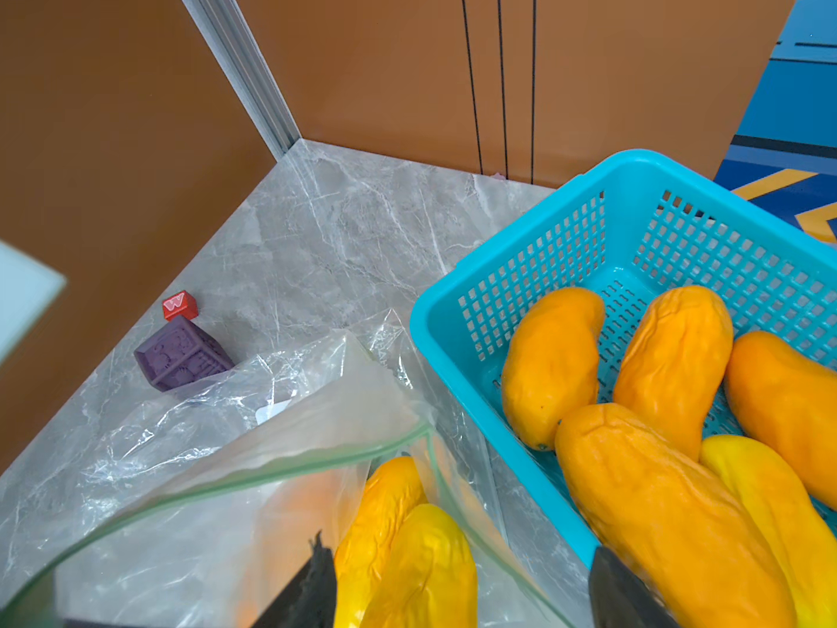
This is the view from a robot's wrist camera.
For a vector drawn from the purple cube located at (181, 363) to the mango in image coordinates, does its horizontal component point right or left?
right
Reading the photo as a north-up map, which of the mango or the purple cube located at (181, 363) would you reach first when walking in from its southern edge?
the mango
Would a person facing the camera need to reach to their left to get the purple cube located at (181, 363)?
no
